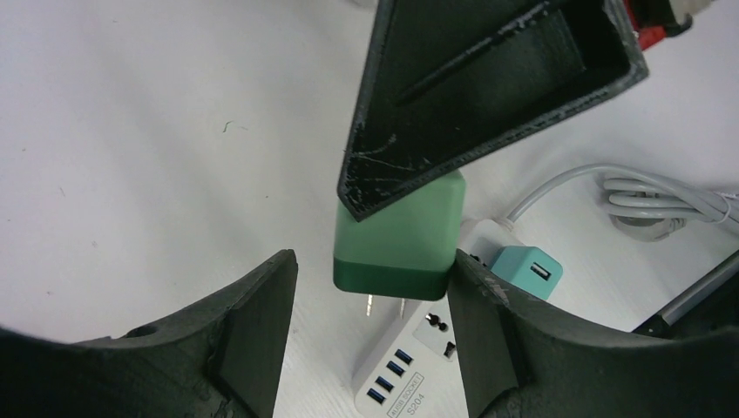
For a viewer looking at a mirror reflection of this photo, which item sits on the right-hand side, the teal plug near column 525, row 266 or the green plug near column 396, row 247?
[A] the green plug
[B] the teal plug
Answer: A
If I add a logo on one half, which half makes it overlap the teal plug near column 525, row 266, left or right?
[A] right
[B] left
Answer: A
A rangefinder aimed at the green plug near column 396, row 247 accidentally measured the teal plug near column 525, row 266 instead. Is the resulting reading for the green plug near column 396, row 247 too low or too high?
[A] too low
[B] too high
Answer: B
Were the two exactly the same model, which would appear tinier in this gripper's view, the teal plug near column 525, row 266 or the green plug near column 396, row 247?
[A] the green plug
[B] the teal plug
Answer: B
